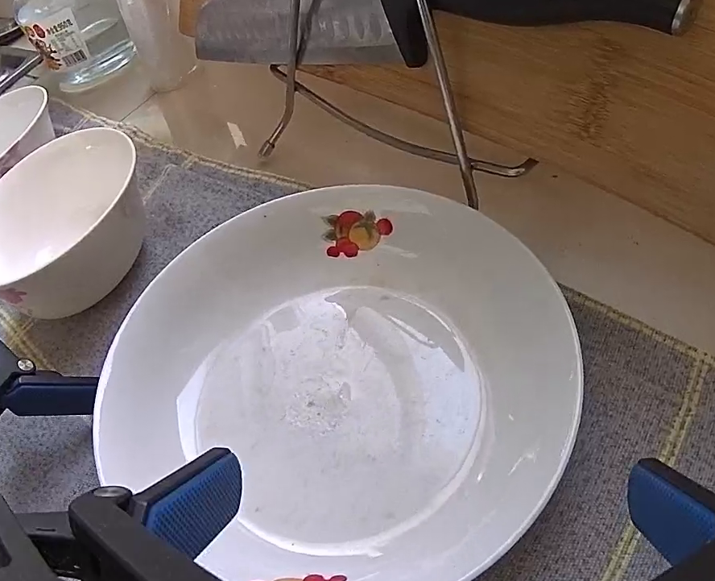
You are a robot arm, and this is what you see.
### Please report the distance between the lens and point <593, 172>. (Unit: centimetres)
20.9 centimetres

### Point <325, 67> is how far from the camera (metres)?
0.284 metres

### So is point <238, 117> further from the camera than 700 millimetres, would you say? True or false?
false

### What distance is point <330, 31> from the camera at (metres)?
0.267 metres

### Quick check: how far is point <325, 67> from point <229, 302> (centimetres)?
12.4 centimetres

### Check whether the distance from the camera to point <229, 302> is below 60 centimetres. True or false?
true

